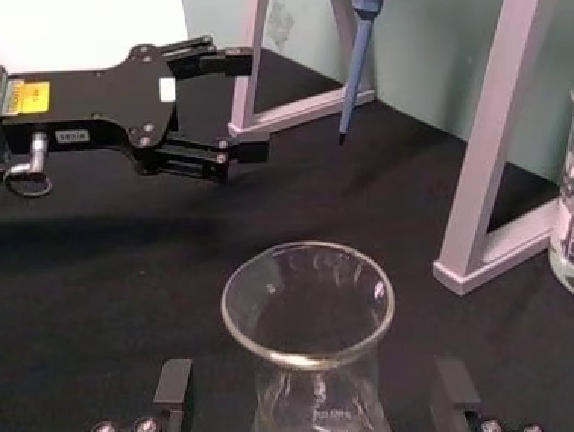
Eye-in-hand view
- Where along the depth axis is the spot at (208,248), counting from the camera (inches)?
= 17
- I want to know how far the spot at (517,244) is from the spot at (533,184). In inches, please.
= 4
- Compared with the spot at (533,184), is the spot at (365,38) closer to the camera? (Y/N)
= Y
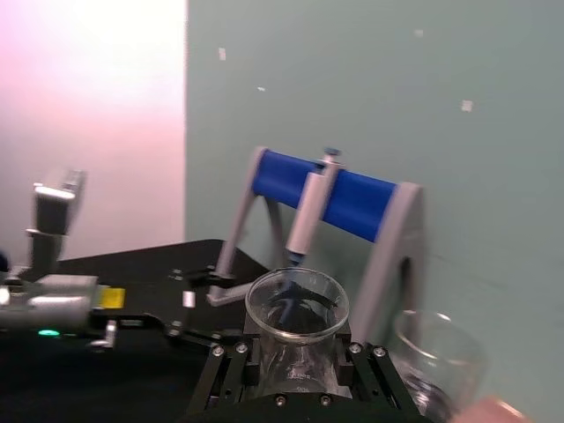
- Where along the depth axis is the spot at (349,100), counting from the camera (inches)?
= 21
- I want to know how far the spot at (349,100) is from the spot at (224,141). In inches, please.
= 16
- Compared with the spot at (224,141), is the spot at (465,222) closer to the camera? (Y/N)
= Y
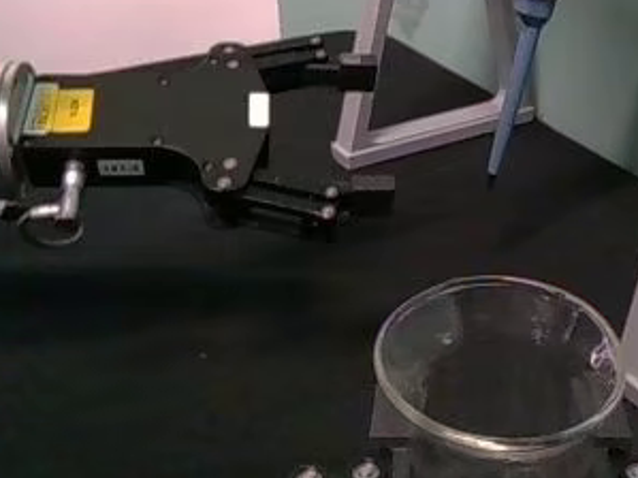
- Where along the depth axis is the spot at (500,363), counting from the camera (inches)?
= 7
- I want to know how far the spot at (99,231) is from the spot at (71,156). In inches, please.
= 7
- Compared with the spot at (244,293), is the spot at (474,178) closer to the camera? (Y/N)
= N
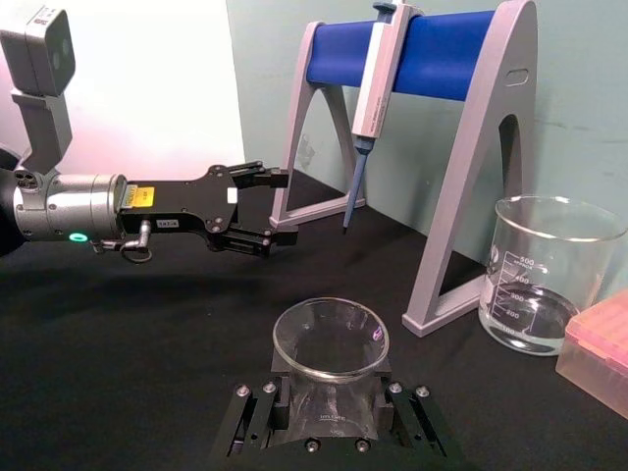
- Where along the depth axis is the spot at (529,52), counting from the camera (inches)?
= 11
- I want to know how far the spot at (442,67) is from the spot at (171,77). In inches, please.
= 31
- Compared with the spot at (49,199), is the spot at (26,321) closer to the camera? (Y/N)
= N
